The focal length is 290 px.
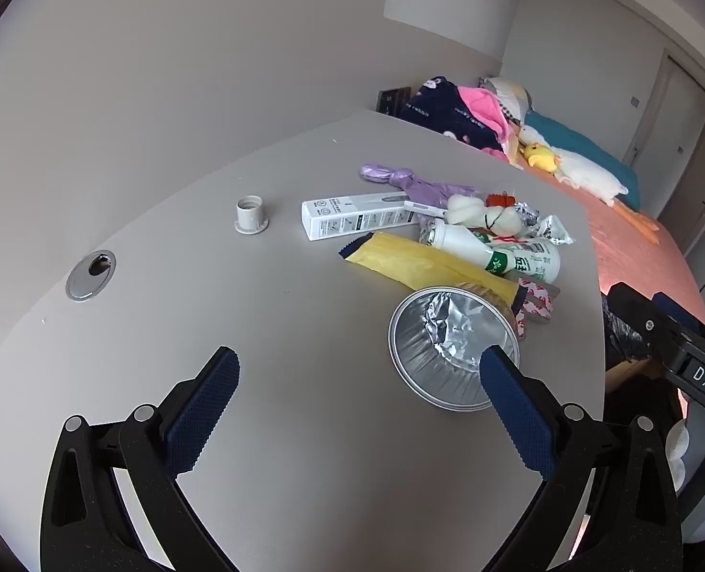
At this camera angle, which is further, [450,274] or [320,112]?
[320,112]

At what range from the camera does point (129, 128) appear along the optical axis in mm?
193

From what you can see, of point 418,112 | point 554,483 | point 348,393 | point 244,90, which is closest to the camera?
point 554,483

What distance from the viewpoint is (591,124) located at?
1.833 metres

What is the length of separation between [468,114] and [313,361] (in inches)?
26.70

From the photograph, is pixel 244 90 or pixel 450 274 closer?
pixel 450 274

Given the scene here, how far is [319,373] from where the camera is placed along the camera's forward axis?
185 mm

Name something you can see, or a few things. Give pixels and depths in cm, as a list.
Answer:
- foil bowl (449, 343): 19.4 cm
- white carton box (354, 219): 26.3 cm
- small grey cap (251, 214): 24.7 cm
- purple bag (407, 183): 30.5 cm
- yellow wrapper (421, 259): 22.1 cm

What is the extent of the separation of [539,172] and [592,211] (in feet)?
1.154

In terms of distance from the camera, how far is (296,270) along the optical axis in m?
0.239

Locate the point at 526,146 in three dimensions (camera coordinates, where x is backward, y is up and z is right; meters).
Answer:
(-1.361, 0.806, 1.015)

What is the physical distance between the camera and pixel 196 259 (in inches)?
9.15

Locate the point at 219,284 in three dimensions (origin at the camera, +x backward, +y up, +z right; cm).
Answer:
(-21.9, 0.1, -10.6)

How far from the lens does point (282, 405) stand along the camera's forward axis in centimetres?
16.8

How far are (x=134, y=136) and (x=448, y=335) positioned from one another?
0.336m

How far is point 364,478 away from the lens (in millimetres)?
144

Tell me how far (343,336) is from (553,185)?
149.3 centimetres

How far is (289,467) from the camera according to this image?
0.143 meters
